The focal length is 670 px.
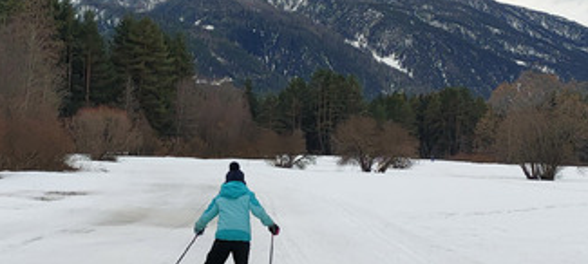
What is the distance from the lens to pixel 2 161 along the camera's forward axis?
33.0m

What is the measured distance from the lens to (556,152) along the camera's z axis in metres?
41.8

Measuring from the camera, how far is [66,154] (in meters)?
36.6

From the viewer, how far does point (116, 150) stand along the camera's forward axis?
50.9m

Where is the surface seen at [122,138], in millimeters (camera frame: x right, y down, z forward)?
(-13344, 486, 50631)

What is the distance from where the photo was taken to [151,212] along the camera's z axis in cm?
1722

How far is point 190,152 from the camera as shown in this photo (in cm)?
7733

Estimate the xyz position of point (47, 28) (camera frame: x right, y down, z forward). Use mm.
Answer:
(-18893, -7978, 49792)

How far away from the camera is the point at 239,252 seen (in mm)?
6839

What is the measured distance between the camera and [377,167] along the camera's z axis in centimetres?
5256

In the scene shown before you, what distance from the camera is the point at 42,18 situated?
48826 millimetres

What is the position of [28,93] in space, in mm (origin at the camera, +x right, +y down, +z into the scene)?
(-16586, -2440, 40166)
